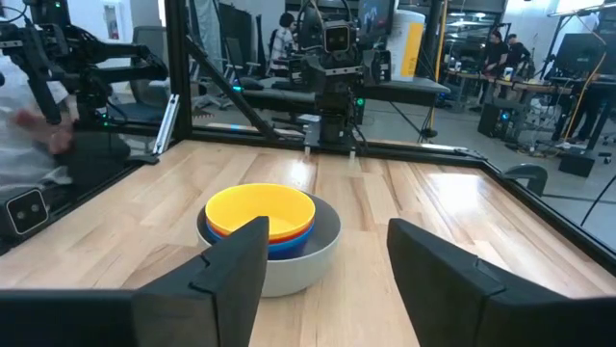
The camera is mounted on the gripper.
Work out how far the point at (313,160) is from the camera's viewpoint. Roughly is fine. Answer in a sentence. The depth is 71cm.
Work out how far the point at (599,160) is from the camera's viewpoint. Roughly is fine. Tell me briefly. Approximately 422cm.
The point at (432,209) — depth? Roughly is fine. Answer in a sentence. The camera is 53cm from the point at (432,209).
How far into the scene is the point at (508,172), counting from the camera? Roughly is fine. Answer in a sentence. It's roughly 66cm from the lens.
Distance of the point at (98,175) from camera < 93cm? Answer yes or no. Yes.
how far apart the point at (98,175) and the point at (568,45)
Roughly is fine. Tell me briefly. Somewhere around 523cm.
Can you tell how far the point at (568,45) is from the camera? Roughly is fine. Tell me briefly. 389cm from the camera.
